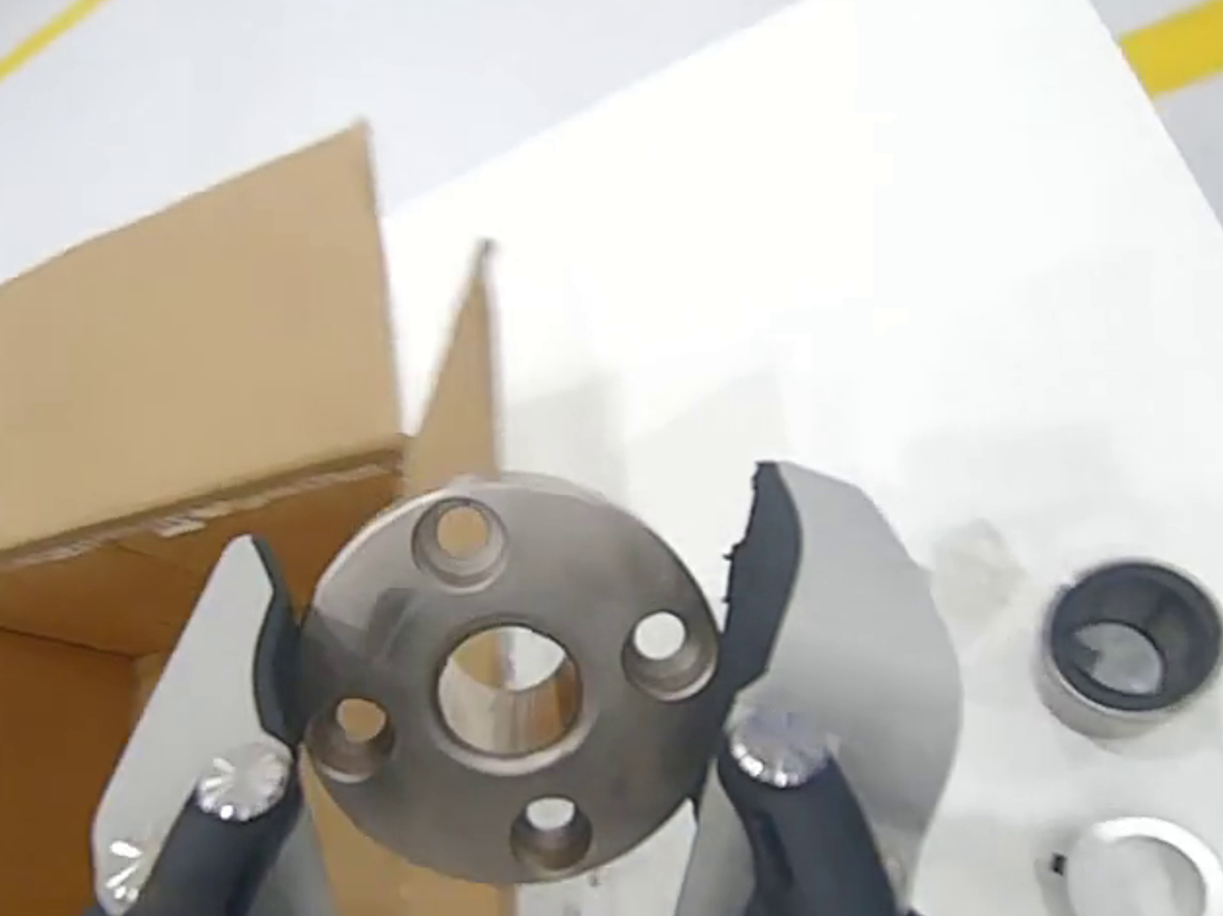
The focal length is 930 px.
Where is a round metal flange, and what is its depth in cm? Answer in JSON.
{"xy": [437, 697], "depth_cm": 12.0}
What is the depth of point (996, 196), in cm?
40.2
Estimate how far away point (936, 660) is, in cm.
8.5
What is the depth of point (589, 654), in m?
0.116
